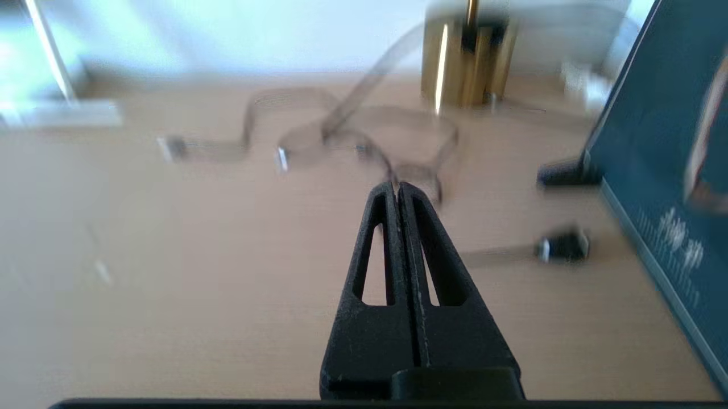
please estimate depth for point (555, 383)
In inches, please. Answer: 10 in
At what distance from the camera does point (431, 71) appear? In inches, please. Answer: 20 in
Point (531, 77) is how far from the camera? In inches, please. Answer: 22 in
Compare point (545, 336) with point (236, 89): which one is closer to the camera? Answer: Point (545, 336)
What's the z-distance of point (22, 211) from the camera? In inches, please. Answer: 16 in
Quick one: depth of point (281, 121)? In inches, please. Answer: 20 in
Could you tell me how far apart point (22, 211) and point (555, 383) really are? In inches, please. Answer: 21 in
